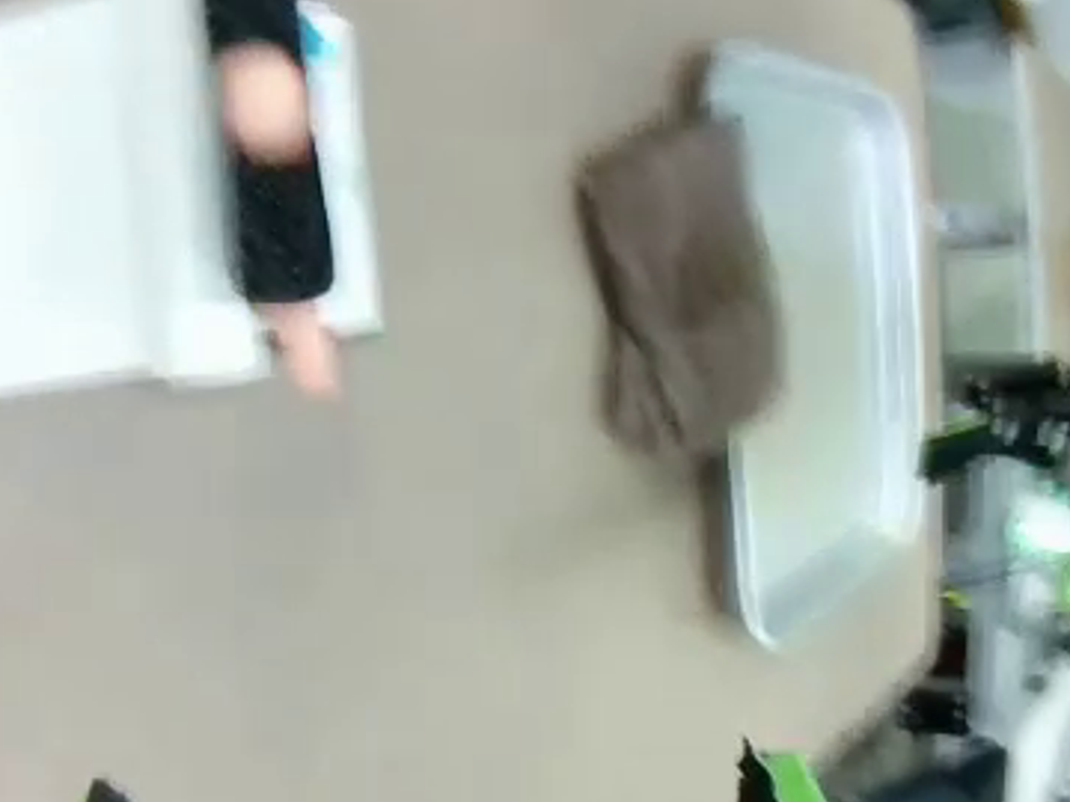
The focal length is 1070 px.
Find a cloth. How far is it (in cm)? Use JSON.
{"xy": [679, 259], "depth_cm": 52.7}
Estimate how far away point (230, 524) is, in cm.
37.2
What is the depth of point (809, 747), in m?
0.766
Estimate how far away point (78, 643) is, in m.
0.331
